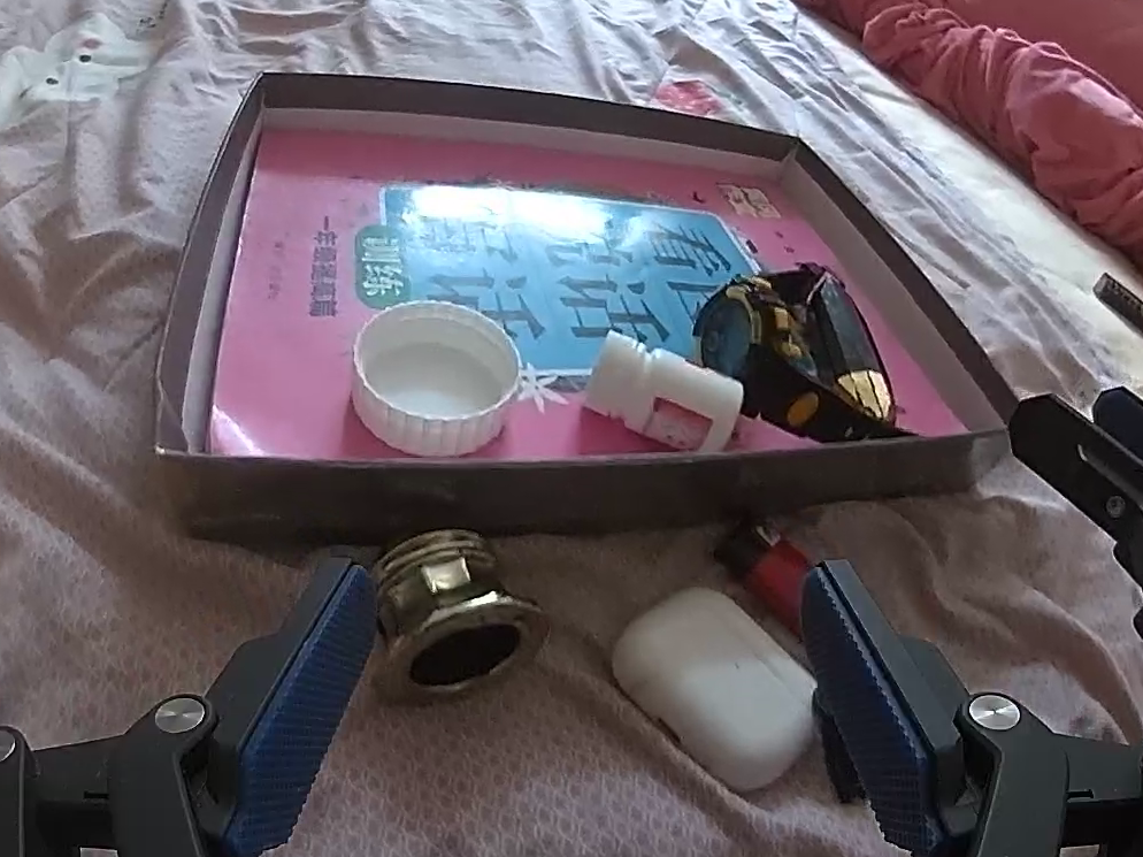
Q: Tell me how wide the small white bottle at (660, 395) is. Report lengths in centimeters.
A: 2.6 centimeters
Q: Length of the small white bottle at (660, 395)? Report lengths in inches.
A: 1.8 inches
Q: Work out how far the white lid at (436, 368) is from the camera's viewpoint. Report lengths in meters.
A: 0.210 meters
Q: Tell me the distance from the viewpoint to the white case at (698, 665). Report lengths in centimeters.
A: 17.4 centimeters
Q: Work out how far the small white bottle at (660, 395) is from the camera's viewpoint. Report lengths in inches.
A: 8.4 inches
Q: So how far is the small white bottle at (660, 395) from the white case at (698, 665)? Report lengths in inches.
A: 3.2 inches
